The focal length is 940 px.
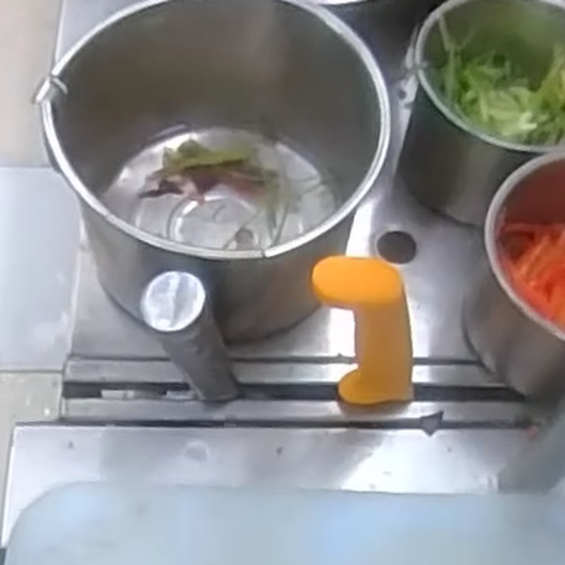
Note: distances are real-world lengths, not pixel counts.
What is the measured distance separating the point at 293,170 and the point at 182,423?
185 millimetres

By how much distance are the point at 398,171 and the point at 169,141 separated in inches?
6.16

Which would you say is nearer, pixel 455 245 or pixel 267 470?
pixel 267 470

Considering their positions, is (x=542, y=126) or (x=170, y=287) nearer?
(x=170, y=287)

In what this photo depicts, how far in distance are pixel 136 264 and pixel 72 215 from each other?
98.6 centimetres

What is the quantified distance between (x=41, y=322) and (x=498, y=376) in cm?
97.9

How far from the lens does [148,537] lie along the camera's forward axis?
1.519 ft

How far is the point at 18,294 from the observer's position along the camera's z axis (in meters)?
1.43

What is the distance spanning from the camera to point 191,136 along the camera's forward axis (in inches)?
23.84

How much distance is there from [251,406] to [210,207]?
13.5cm

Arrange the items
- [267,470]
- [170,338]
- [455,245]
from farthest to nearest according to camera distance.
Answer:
[455,245] > [267,470] > [170,338]

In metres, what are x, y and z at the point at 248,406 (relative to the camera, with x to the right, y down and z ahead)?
(-0.020, 0.071, 0.530)

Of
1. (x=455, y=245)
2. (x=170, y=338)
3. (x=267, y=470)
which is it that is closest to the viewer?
(x=170, y=338)

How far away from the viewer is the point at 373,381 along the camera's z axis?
0.53 meters

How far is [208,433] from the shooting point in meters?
0.52

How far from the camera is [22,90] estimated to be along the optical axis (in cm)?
153.5

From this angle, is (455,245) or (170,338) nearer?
(170,338)

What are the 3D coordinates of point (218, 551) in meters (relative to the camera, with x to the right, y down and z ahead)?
(-0.033, 0.137, 0.467)

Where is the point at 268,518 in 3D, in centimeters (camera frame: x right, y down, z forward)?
(-0.7, 12.3, 47.6)

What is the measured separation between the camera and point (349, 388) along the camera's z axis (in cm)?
53.5

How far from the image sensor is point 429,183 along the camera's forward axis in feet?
2.07

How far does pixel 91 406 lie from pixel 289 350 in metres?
0.12

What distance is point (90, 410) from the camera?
519 millimetres
